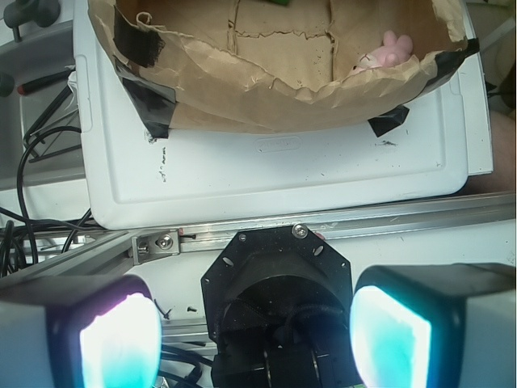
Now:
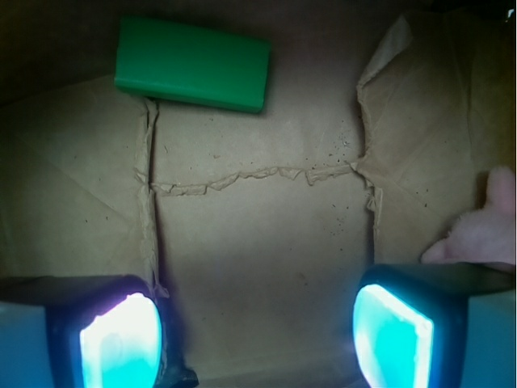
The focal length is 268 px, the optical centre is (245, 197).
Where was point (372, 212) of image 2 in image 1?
[333, 54]
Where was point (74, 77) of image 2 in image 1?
out of view
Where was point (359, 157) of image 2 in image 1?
[329, 29]
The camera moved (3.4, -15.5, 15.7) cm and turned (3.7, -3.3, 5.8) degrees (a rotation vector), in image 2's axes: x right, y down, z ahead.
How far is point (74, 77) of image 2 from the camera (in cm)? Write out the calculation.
In image 1: out of view, so can't triangulate
Depth ≈ 13.4 cm
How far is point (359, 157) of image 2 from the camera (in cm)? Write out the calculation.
In image 1: (329, 29)
Lens distortion: too large to triangulate
Depth ≈ 13.0 cm
